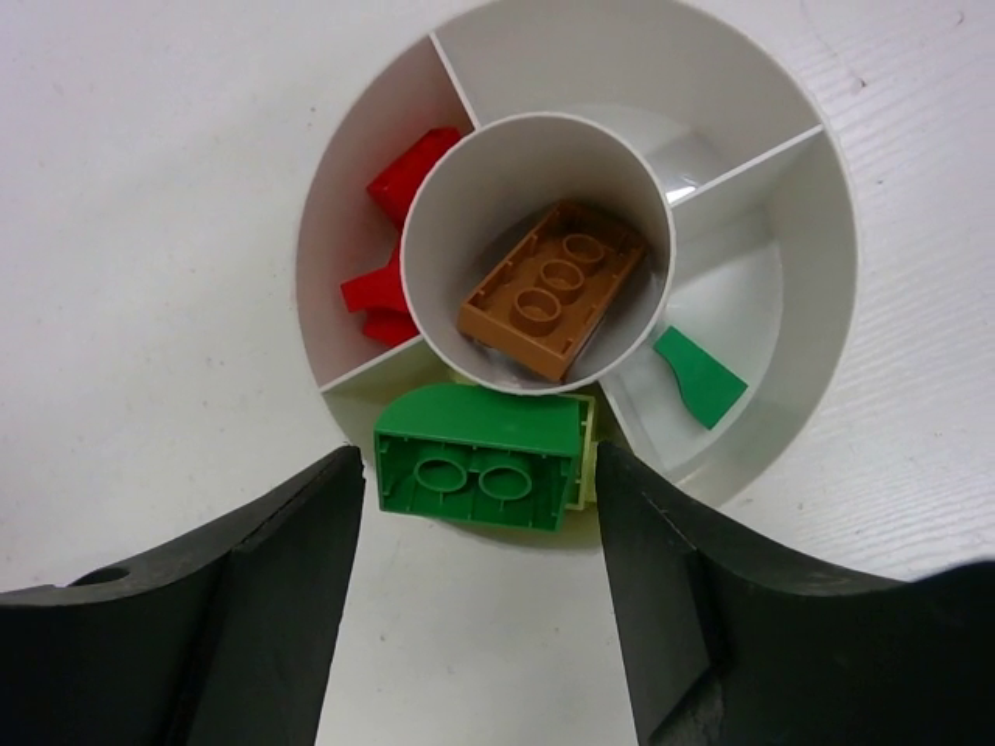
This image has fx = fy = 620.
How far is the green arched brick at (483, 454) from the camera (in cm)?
16.0
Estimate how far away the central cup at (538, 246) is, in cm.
14.0
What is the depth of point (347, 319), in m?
0.193
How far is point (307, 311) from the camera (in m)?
0.177
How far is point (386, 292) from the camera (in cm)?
18.7
